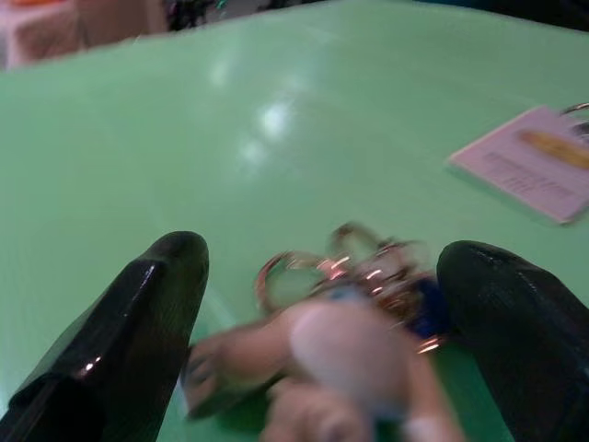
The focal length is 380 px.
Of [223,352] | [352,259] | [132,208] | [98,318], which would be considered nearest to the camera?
[98,318]

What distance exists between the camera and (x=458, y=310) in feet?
0.284

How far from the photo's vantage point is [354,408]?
0.078m

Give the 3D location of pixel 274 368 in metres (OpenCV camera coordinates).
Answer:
(-0.005, 0.034, 0.084)

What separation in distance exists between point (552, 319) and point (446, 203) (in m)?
0.100

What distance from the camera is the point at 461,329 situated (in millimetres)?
86

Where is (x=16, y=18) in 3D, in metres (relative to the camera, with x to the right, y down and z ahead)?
(-0.604, -0.427, 0.801)

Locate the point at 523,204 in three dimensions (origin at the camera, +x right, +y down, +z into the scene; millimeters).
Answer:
(93, -6, 155)

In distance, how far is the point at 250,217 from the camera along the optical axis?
15.1cm

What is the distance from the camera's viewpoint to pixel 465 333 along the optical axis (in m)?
0.084

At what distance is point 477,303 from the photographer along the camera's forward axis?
8.0 centimetres

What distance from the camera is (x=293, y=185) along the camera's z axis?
0.551 ft

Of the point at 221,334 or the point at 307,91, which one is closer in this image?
the point at 221,334

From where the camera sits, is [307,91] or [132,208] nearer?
[132,208]

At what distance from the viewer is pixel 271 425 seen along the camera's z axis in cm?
10.3

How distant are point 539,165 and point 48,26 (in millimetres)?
1008

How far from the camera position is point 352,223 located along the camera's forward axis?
0.477 ft

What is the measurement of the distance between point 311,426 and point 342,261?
4.9 centimetres

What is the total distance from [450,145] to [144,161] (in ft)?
0.505

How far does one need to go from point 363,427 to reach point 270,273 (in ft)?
0.196

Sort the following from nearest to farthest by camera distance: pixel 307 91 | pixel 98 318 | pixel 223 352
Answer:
1. pixel 98 318
2. pixel 223 352
3. pixel 307 91

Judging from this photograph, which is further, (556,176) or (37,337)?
(556,176)

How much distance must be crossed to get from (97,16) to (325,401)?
1136 millimetres
